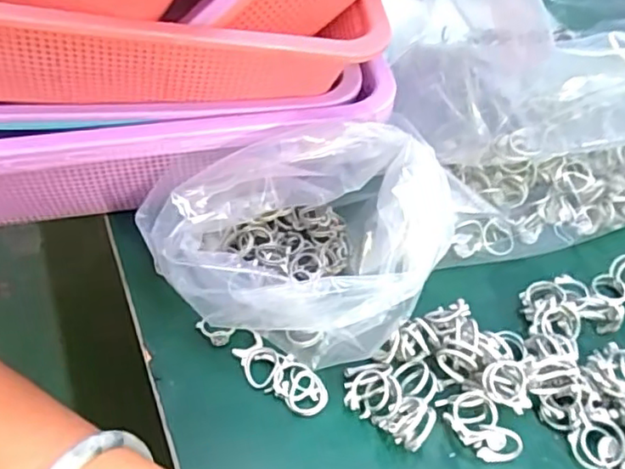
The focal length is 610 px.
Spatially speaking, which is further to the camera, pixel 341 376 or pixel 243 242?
pixel 243 242

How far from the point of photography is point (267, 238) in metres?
0.396

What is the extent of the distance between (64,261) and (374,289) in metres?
1.083

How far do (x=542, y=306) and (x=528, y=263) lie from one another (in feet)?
0.170

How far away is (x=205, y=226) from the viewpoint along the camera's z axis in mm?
350

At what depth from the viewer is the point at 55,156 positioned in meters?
0.330

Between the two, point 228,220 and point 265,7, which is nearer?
point 265,7

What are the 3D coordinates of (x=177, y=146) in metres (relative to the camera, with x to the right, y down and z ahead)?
(-0.076, -0.049, 0.344)

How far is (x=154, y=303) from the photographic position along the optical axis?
1.219ft

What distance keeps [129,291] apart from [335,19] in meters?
0.210

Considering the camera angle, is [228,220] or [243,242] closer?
[228,220]

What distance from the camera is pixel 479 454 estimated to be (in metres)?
0.321

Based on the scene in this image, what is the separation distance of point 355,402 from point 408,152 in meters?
0.135

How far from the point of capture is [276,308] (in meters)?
0.319

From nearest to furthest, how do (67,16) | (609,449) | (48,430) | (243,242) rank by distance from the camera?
(48,430) → (67,16) → (609,449) → (243,242)

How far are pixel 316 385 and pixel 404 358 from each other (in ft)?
0.173

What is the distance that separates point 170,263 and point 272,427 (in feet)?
0.336

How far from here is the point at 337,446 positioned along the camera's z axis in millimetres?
322

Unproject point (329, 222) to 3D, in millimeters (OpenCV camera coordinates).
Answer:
(11, -8, 404)

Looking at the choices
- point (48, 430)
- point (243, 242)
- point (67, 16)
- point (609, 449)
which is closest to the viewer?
point (48, 430)

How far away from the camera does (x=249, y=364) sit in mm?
344

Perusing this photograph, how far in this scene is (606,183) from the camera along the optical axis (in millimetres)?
435

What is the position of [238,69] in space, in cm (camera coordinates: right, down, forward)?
(-4.2, -9.4, 34.8)
